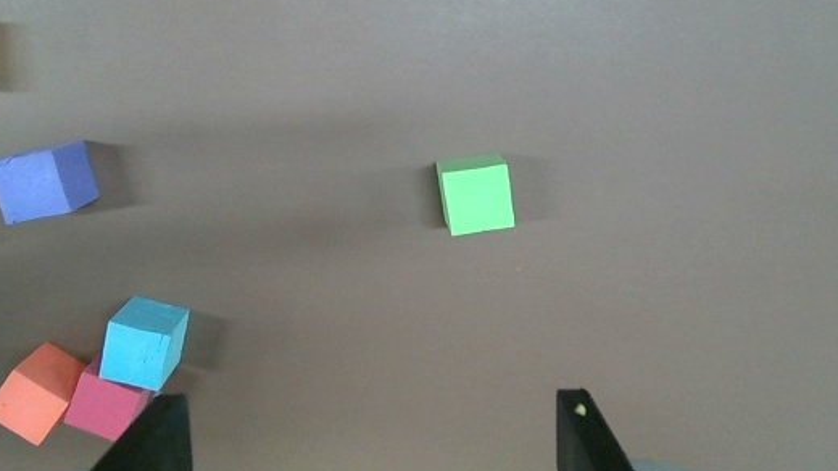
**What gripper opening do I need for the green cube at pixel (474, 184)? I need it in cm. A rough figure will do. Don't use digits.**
six centimetres

